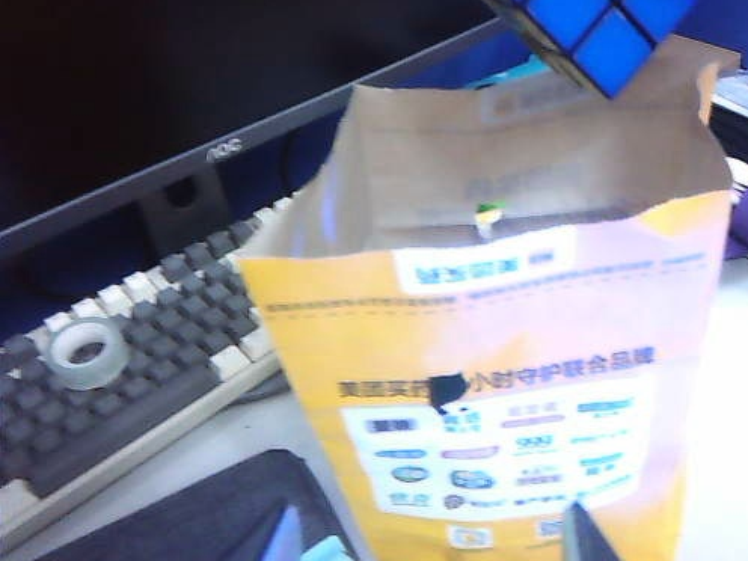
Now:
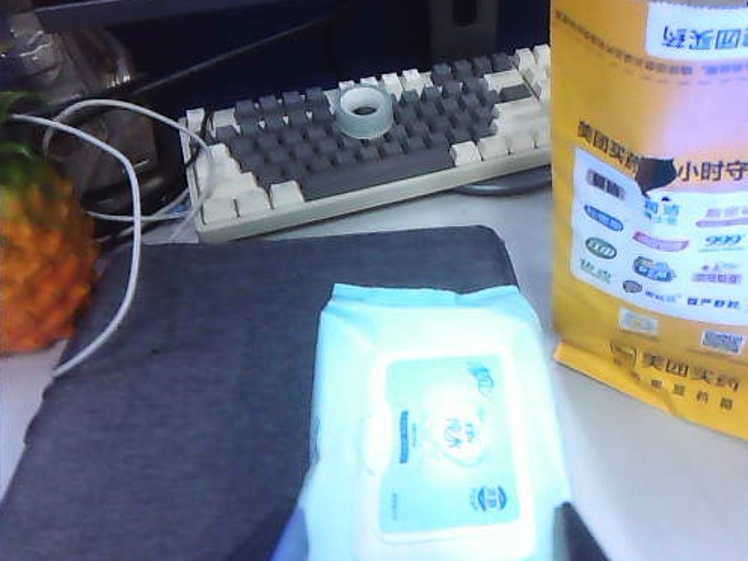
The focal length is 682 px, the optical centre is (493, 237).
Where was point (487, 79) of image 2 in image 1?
[230, 260]
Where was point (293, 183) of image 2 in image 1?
[15, 482]
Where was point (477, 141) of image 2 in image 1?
[239, 342]
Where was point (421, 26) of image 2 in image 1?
[132, 222]
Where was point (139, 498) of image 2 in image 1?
out of view
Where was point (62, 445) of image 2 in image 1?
out of view
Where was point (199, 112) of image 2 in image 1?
out of view
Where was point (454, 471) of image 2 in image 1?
out of view
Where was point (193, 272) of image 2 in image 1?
out of view
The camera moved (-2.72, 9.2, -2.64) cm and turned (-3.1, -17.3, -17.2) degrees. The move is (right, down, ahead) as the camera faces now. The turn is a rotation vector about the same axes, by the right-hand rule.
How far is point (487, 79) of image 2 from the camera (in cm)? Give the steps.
Match in image 1: (230, 260)
Lens distortion: small
Without the rotation = (230, 260) rotated by (3.1, 17.3, 17.2) degrees = (455, 179)
Disparity in y = 179 - 79 = 100 px
Pixels from centre = 179 - 237 = -58 px
Depth = (focal length * move down - pixels from centre * move ahead) / disparity = (682 * 9.2 - (-58) * (-2.64)) / 100 = (6274.4 - 153.12) / 100 = 6121.28 / 100 = 61.2 cm
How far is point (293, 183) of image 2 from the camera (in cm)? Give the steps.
Match in image 1: (15, 482)
Lens distortion: small
Without the rotation = (15, 482) rotated by (3.1, 17.3, 17.2) degrees = (241, 309)
Disparity in y = 309 - 183 = 126 px
Pixels from centre = 309 - 237 = 72 px
Depth = (focal length * move down - pixels from centre * move ahead) / disparity = (682 * 9.2 - 72 * (-2.64)) / 126 = (6274.4 - (-190.08)) / 126 = 6464.48 / 126 = 51.3 cm
